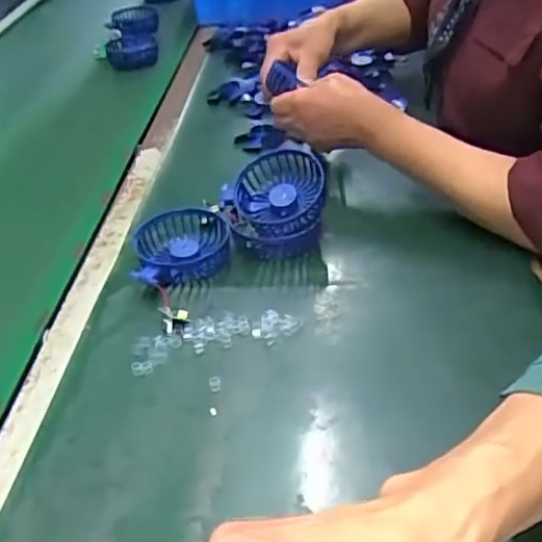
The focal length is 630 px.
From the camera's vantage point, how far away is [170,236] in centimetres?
63.9

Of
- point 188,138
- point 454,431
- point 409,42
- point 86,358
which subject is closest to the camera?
point 454,431

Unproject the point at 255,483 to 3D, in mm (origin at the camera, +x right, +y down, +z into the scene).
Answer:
(-10, 139, 410)

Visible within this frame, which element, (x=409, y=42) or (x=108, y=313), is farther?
(x=409, y=42)

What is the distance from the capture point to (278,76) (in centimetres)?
68.8

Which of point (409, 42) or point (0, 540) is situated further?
point (409, 42)

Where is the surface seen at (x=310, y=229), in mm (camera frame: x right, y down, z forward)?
(37, -39, 587)

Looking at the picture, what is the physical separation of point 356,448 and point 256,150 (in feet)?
1.479

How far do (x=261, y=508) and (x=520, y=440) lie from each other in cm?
19.4

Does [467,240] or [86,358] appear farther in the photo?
[467,240]

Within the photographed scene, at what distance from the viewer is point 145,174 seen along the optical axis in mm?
760

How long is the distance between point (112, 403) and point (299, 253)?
226 millimetres

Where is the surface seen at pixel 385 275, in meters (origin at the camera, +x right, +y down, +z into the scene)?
(0.107, 0.004, 0.586)

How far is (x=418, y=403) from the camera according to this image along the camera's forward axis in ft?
1.544

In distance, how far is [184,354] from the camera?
1.674 feet

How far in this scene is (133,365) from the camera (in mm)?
503

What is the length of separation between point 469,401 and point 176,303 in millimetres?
255

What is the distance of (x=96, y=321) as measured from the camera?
1.813ft

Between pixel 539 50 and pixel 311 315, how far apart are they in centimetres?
30.3

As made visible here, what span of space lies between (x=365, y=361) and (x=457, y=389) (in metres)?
0.073

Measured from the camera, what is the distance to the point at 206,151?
0.787 metres

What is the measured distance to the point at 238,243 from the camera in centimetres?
59.7

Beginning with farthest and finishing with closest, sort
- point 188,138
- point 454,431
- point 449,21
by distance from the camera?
point 188,138, point 449,21, point 454,431
